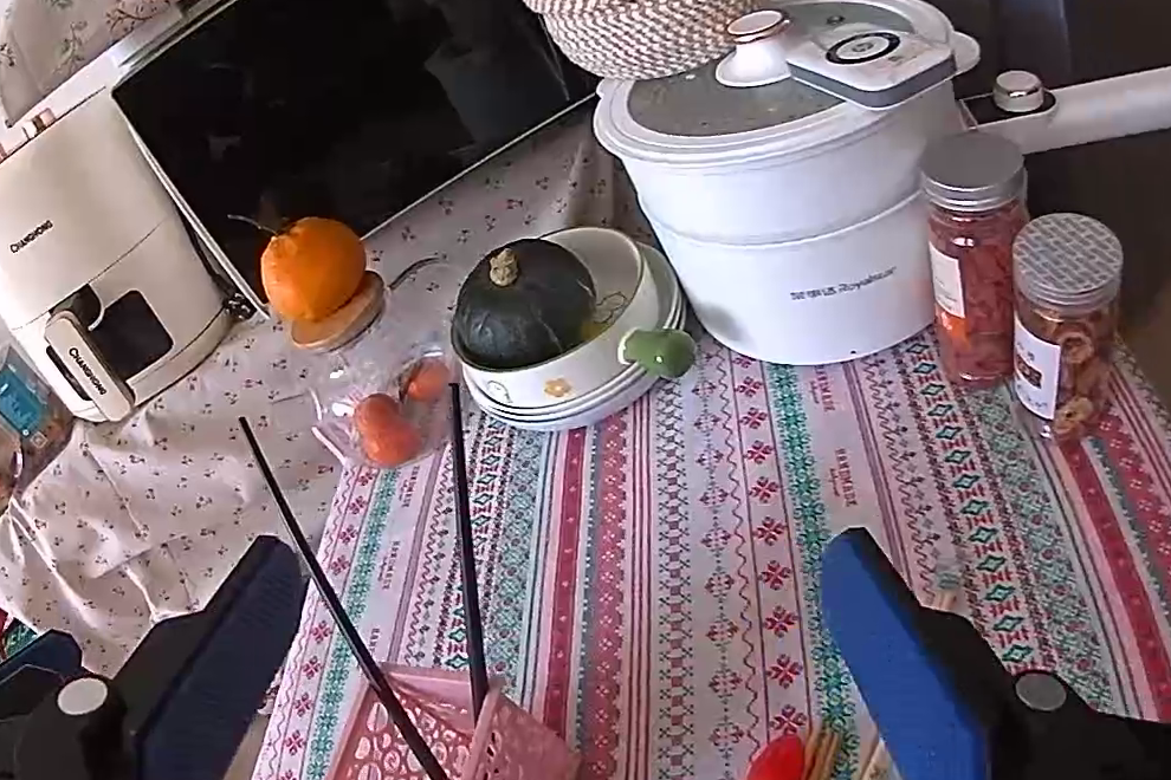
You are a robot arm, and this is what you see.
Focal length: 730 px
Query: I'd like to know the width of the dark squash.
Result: roughly 3.7 inches
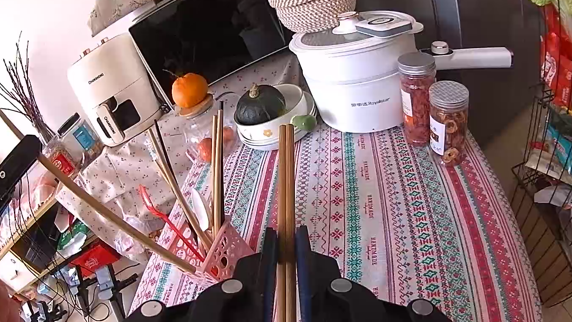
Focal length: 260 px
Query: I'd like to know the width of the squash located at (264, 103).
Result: roughly 3.7 inches
